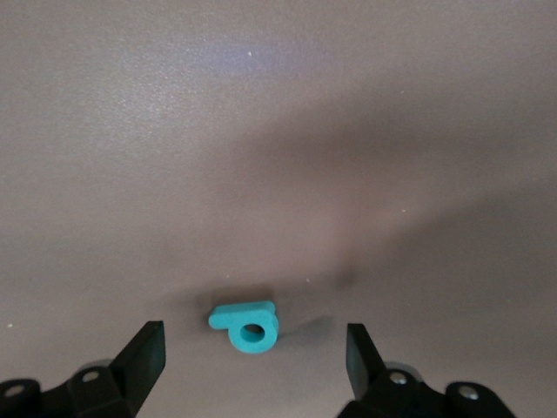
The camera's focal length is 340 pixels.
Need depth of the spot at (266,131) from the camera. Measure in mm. 143 millimeters
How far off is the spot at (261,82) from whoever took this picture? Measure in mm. 137 millimeters
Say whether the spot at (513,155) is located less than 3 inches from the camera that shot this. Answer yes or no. no
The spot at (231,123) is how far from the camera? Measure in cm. 14.3 centimeters
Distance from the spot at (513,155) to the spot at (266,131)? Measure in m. 0.104 meters
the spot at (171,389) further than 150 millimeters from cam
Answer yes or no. yes
